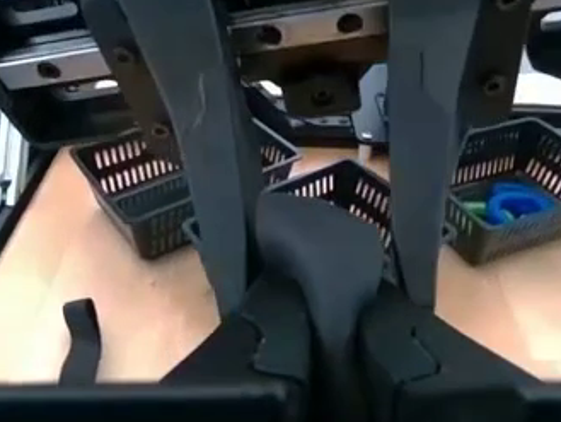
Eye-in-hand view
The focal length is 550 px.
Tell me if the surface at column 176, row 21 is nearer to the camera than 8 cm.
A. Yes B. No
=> B
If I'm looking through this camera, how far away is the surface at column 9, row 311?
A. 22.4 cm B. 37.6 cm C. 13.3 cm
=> B
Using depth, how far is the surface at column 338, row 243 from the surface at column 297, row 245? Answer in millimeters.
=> 7 mm.
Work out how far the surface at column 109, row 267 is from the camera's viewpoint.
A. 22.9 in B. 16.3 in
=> B
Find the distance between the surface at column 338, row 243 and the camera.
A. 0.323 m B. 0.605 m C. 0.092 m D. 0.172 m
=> C
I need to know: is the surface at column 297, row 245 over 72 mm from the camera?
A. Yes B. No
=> A
